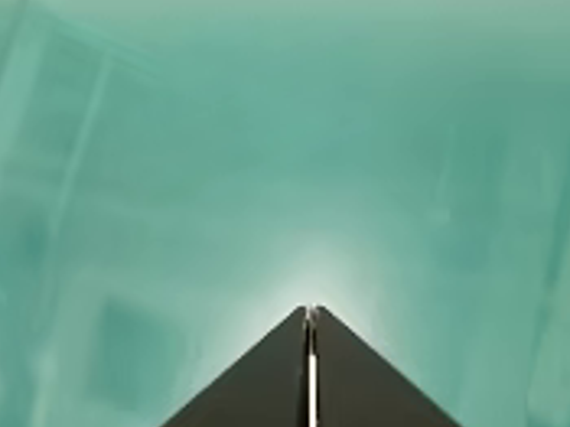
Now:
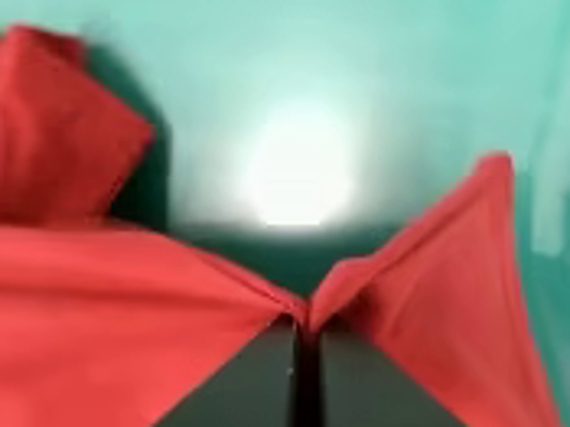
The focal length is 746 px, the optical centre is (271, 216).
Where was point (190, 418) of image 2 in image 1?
on the gripper
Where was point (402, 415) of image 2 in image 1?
on the gripper
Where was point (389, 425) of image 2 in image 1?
on the gripper
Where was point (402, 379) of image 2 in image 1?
on the gripper
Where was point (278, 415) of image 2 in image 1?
on the gripper
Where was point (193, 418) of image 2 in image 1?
on the gripper
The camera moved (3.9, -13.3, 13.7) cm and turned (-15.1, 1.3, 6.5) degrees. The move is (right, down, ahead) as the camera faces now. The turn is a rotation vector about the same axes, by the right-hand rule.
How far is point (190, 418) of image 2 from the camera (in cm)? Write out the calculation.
Match in image 1: it moves with the camera, so can't triangulate
Estimated depth: about 11.1 cm
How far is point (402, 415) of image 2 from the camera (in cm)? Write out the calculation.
Match in image 1: it moves with the camera, so can't triangulate
Estimated depth: about 11.5 cm
